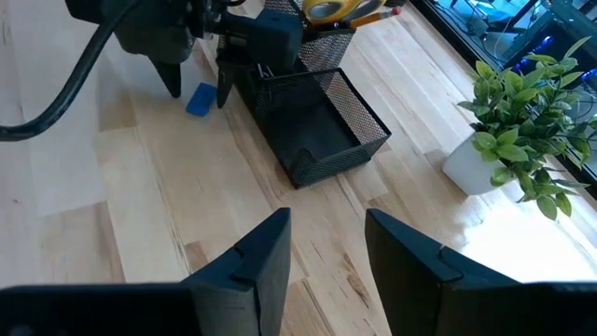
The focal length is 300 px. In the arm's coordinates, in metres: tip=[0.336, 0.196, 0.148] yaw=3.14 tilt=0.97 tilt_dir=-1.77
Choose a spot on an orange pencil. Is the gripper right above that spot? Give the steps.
Orange pencil: at (373, 16)
Spot straight below the gripper: (259, 300)
Error right in the image ≈ 0.069 m
Error up in the image ≈ 0.232 m
Image right, in the arm's axes = (cos(yaw), sin(yaw)) = (cos(3.14), sin(3.14)) = (-1.000, 0.002)
Image up, in the arm's axes = (-sin(yaw), cos(yaw)) = (-0.002, -1.000)
Move = error right × image right + error up × image up = 0.069 × (-1.000, 0.002) + 0.232 × (-0.002, -1.000) = (-0.069, -0.232) m
Target = tip + move = (0.336, 0.196) + (-0.069, -0.232) = (0.267, -0.036) m
Distance to move = √((-0.069)² + (-0.232)²) = 0.242 m
Lined up (within 0.02 m)? 0.242 ≥ 0.02, so no
